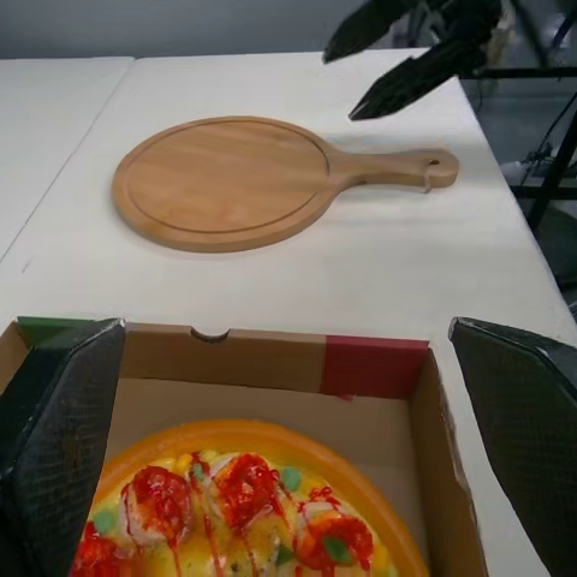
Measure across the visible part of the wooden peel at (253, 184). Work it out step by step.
Physical size ≈ 28.9 cm
Edge pixels: (113, 184), (451, 184)
Apparent size = 451 − 113 = 338 px
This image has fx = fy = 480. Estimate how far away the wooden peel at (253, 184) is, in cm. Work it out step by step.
Depth = focal length × physical size / apparent size = 480 × 28.9 / 338 = 41.0 cm
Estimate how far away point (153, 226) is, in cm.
37.3
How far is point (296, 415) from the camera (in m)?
0.262
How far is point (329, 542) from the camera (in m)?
0.202
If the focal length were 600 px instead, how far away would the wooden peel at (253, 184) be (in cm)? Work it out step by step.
Depth = focal length × physical size / apparent size = 600 × 28.9 / 338 = 51.3 cm
